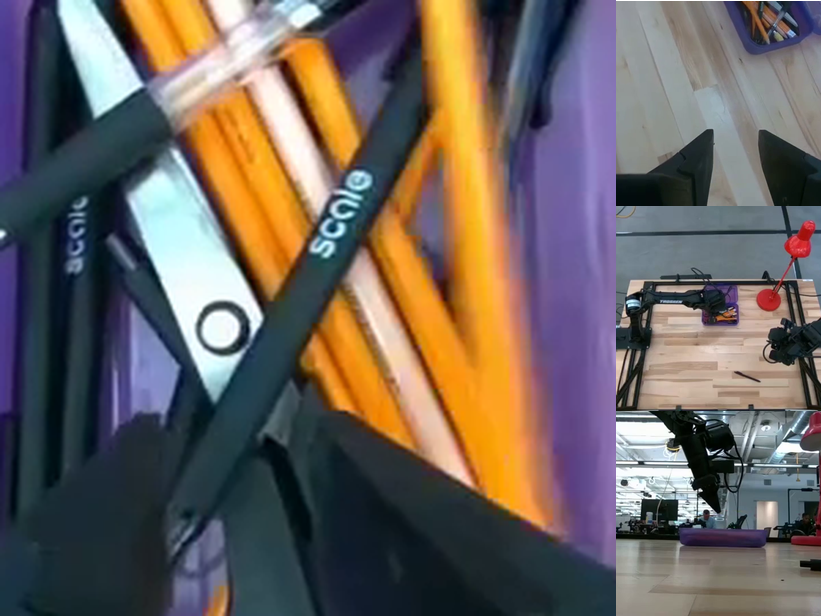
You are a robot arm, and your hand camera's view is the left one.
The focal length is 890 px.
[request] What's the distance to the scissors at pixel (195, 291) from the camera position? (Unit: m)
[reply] 0.172
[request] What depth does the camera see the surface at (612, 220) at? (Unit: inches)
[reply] 7.4
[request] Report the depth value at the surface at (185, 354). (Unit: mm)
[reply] 174
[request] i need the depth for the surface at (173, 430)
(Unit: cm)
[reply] 17.4
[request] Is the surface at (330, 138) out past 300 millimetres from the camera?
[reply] No
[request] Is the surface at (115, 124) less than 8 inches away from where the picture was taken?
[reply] Yes
